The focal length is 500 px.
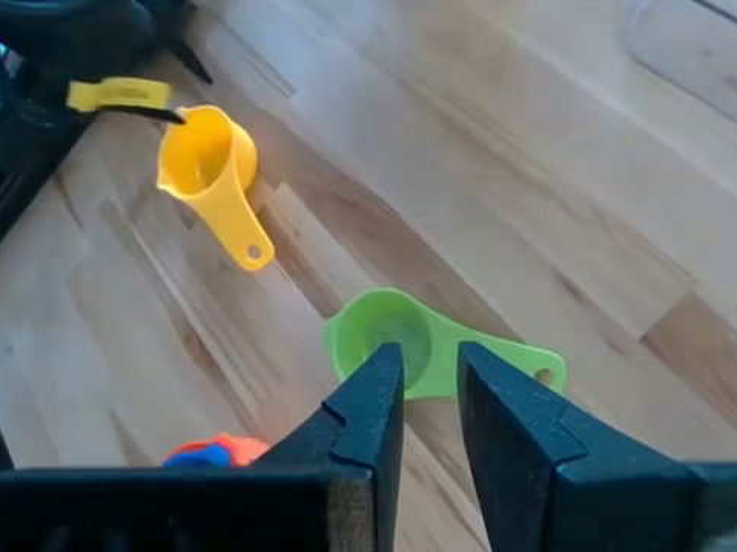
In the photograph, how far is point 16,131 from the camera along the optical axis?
462 mm

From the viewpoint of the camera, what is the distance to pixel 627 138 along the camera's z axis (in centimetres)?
28.4

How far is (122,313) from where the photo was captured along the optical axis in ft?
1.421

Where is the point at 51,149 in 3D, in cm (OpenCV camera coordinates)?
(-30.8, -12.3, 49.2)

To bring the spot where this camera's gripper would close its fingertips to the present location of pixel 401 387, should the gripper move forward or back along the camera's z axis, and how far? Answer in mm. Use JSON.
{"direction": "back", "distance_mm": 20}

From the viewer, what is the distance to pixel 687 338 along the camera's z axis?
25.5 cm

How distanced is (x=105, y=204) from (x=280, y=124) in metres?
0.195

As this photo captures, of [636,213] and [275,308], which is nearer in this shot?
[636,213]

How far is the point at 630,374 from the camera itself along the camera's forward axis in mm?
264

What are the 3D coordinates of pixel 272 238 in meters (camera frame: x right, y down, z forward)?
(-0.072, -0.028, 0.379)

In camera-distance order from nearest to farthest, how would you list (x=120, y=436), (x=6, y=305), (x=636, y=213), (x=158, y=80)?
(x=636, y=213)
(x=120, y=436)
(x=158, y=80)
(x=6, y=305)

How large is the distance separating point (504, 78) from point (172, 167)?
0.255 m

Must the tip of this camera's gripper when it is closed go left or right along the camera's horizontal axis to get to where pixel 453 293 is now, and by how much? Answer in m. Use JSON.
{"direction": "right", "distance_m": 0.039}

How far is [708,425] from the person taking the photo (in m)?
0.245

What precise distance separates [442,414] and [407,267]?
0.316 ft

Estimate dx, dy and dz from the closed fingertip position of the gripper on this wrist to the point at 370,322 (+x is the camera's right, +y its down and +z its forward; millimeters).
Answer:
(-13, 10, 204)

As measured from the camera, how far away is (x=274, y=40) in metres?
0.412

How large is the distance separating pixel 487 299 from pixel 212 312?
21.4 cm

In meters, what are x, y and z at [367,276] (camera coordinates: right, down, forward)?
(0.000, 0.001, 0.341)

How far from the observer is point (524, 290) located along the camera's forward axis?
0.967ft

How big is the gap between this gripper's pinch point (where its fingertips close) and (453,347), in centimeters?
17.0

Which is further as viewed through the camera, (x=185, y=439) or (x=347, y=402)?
(x=185, y=439)

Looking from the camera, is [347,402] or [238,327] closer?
[347,402]

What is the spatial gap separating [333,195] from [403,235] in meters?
0.064

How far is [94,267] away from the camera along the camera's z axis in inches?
18.01

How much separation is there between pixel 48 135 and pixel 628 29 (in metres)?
0.499

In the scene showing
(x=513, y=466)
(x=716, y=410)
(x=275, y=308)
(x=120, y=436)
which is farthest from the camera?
(x=120, y=436)
